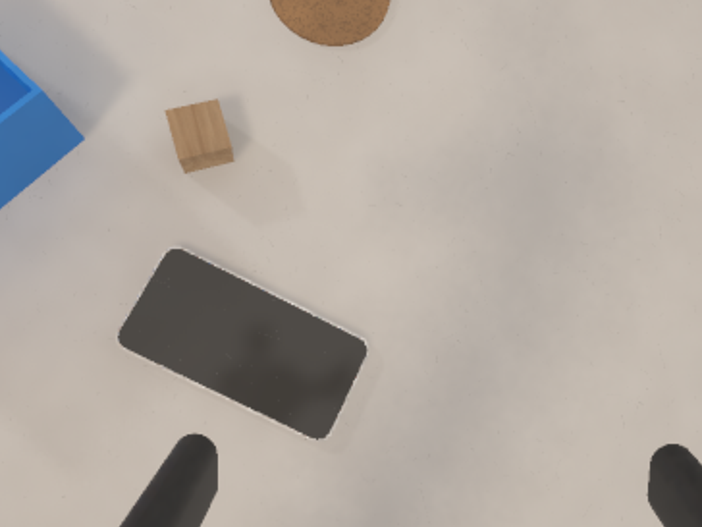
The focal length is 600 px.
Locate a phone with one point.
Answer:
(243, 344)

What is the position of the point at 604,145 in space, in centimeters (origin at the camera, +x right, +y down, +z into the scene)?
(20.8, -9.7, 47.7)

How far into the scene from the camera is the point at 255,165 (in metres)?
0.434

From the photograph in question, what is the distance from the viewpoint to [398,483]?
42.3cm

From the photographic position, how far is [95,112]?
0.423 m

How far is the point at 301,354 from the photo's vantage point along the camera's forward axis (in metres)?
0.416

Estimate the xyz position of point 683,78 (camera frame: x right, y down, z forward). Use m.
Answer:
(0.290, -0.161, 0.496)

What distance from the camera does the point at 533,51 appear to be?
0.478 meters

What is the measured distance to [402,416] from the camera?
0.429 metres

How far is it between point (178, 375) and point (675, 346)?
0.369 meters

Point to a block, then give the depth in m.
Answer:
[199, 136], 0.396 m

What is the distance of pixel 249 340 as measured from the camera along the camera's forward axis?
41.2 centimetres

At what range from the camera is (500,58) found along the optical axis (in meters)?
0.472
